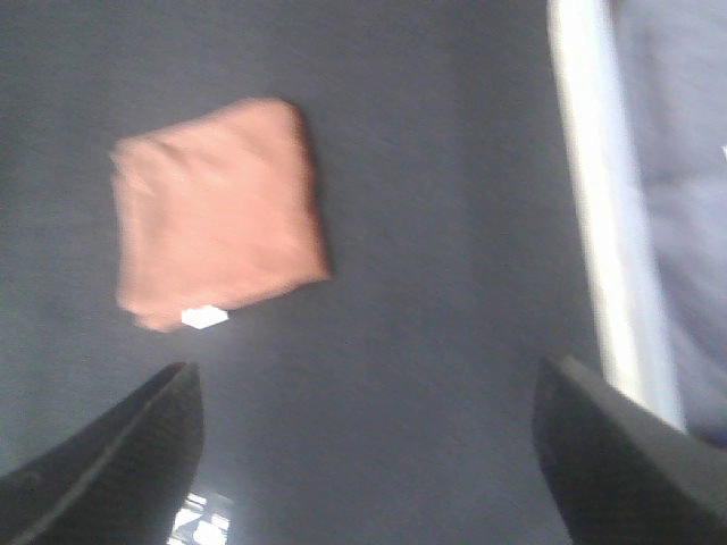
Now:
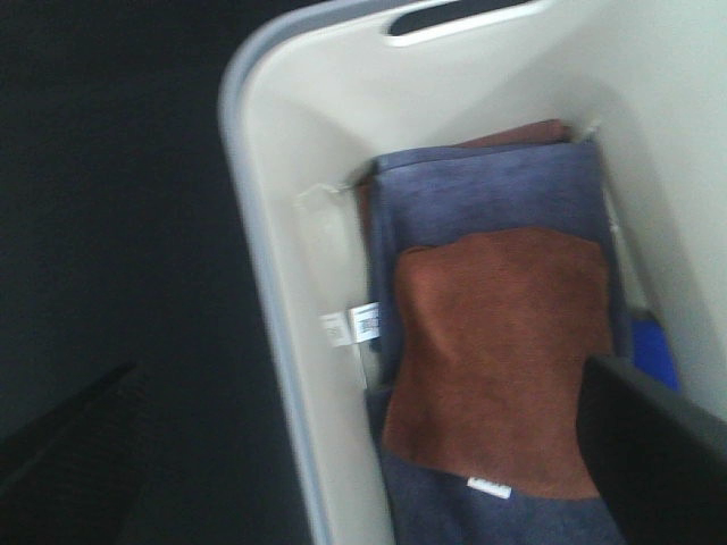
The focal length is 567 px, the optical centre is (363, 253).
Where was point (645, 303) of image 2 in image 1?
out of view
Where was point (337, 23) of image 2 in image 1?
out of view
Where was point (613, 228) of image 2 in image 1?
out of view
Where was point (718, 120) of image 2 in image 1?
out of view
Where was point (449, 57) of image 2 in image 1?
out of view
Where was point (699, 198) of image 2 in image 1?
out of view
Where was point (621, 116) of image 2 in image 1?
out of view
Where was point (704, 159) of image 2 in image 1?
out of view
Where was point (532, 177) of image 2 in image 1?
out of view
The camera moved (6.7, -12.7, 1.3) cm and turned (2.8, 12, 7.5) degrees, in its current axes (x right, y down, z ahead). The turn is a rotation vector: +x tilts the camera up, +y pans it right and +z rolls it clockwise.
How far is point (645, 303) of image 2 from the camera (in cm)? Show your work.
Same point in image 1: out of view, so can't triangulate
Estimated depth ≈ 41.4 cm
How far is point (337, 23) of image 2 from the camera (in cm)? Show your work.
Same point in image 1: out of view, so can't triangulate
Estimated depth ≈ 26.1 cm
